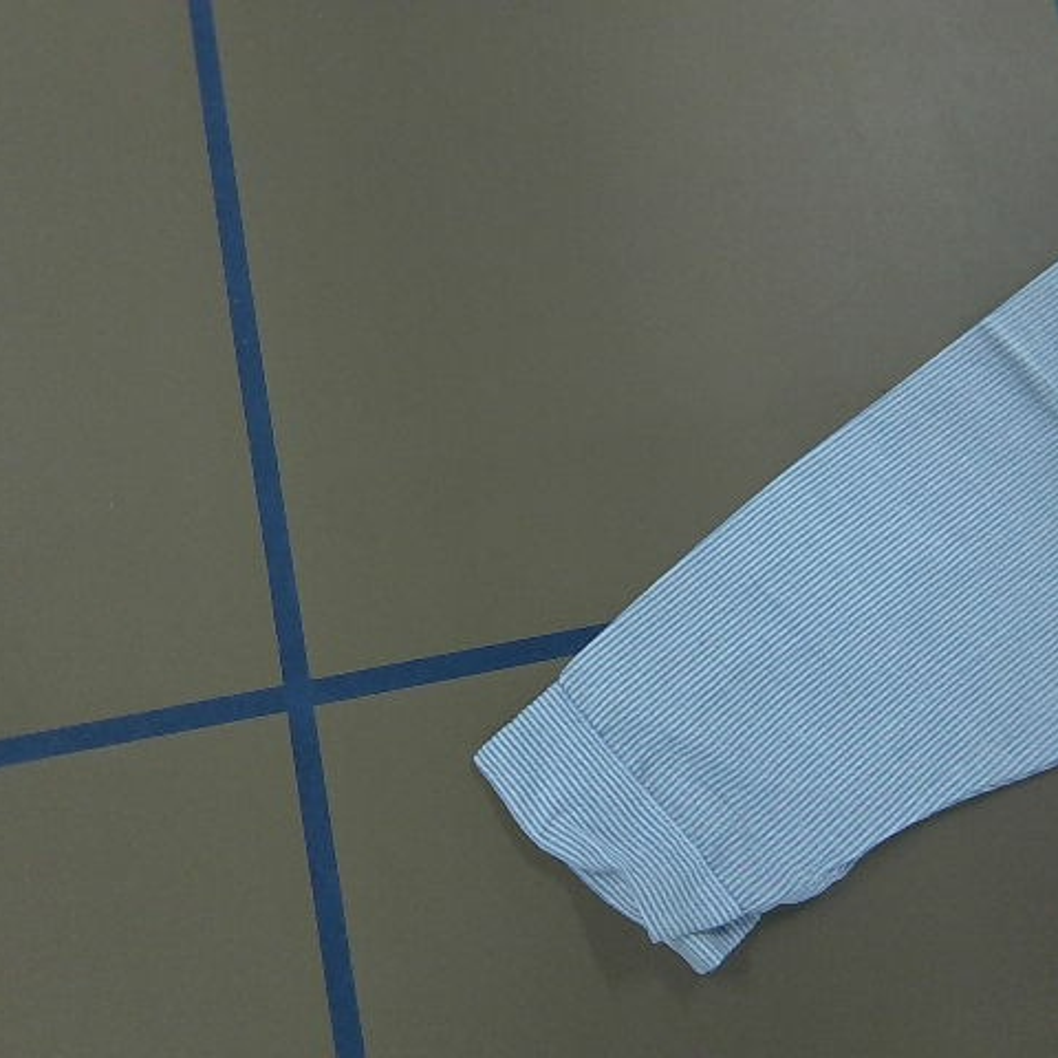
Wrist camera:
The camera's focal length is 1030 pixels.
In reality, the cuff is 38 mm wide.
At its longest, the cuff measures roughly 113 mm.
